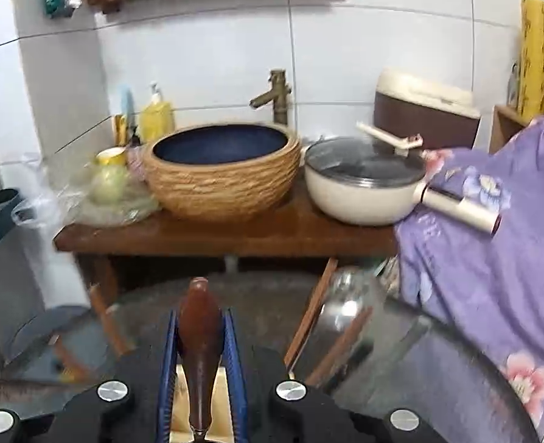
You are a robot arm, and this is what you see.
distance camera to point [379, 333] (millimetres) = 549
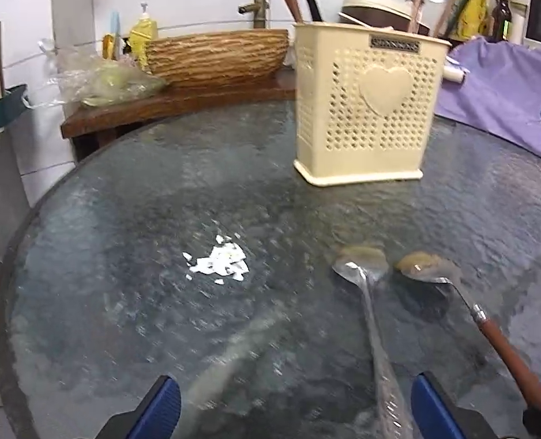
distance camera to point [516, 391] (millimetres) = 142
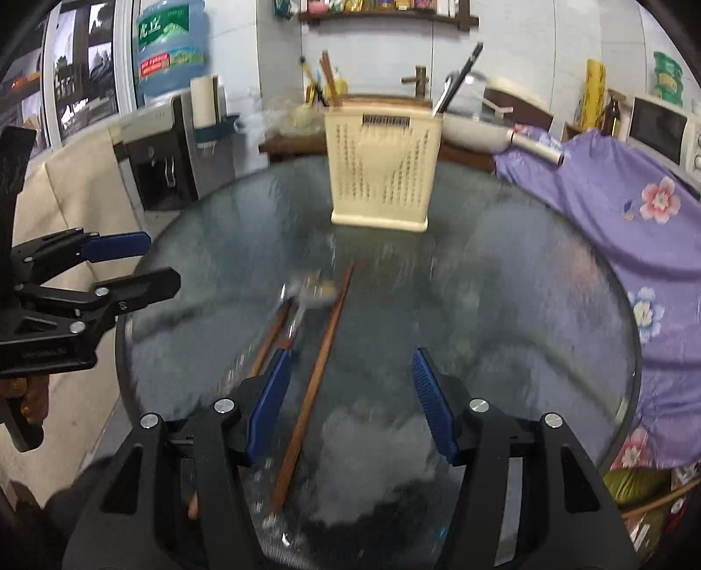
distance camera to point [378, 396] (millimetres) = 188
